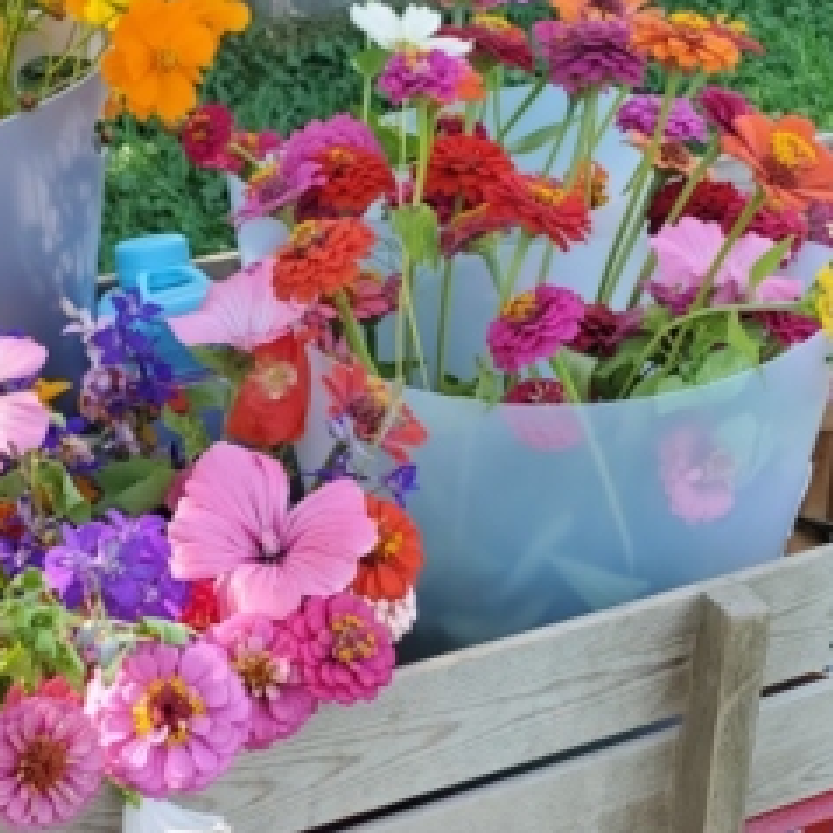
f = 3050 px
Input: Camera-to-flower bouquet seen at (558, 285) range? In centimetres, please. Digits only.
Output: 139
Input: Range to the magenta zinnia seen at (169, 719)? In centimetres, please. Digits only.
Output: 109
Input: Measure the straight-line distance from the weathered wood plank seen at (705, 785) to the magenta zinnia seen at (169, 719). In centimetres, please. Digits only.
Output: 29
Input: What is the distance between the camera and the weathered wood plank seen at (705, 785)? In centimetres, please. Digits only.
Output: 128
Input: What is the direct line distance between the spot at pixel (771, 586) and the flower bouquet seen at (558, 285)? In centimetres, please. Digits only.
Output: 20
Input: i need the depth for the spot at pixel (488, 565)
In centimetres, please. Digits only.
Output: 131
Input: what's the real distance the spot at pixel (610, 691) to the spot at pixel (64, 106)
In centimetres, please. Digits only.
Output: 38
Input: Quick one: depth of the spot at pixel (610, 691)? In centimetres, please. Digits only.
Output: 126
